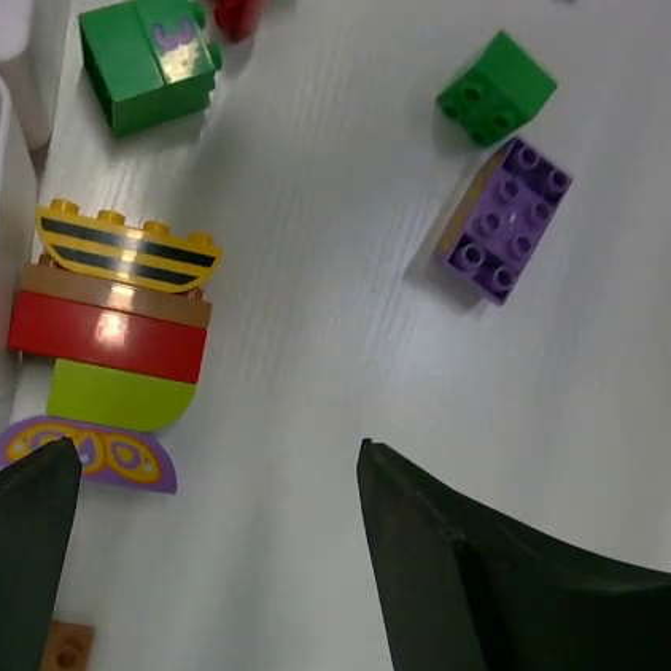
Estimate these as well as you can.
Question: Suppose the robot picks up the green block at (148, 62), then the purple brick at (504, 218). Which way does its hand move between the picks, right or left?
Answer: right

Question: With a barrier placed midway between the small green brick at (496, 89) and the green block at (148, 62), which side of it in the image, right or left, would the arm reach to grab the green block at (148, 62)?
Answer: left

Question: If the purple brick at (504, 218) slid sideways at a constant speed, which way, left or right, would get it out of the photo later?
Answer: left

Question: Suppose the image is rotated 180 degrees. Which of the purple brick at (504, 218) or the small green brick at (496, 89) would end up nearer the bottom edge?
Answer: the small green brick

